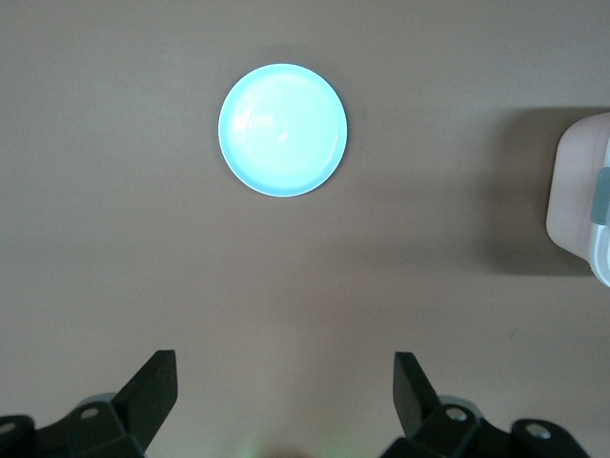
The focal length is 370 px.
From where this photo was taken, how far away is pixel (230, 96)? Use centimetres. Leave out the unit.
52
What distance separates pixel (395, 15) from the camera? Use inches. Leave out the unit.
20
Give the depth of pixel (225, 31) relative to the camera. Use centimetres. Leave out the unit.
52
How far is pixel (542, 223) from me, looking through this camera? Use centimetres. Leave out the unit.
57
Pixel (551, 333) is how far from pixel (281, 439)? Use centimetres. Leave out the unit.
50
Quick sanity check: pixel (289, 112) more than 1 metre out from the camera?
No.
